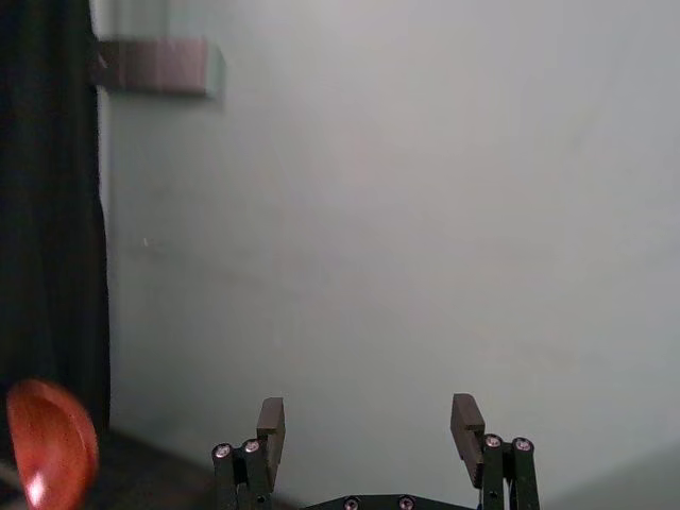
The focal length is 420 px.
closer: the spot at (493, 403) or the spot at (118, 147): the spot at (493, 403)
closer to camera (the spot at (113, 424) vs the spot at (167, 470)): the spot at (167, 470)
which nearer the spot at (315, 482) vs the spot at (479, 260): the spot at (479, 260)
